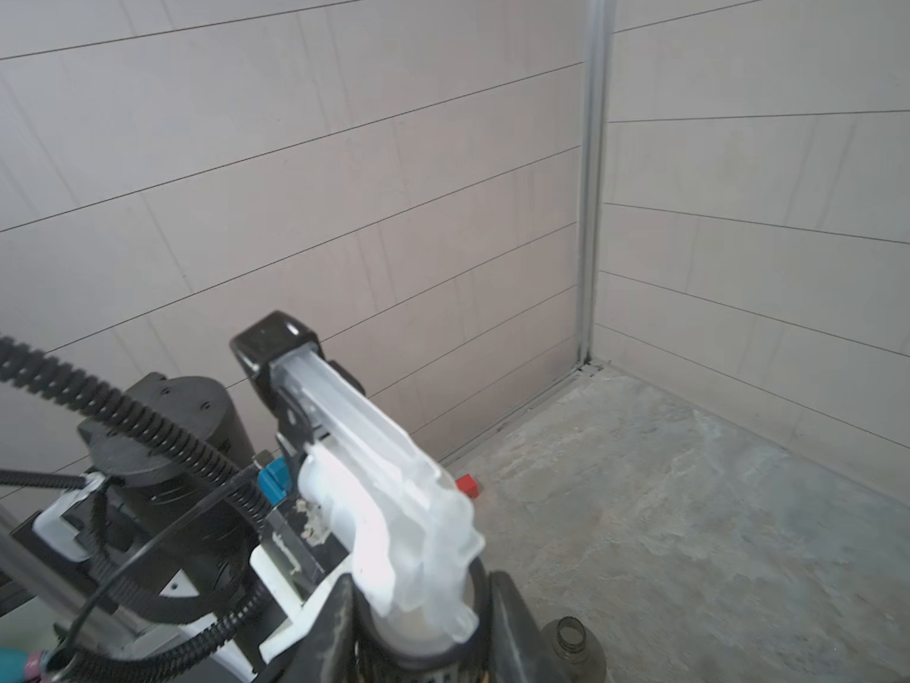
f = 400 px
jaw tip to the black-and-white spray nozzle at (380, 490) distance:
31 mm
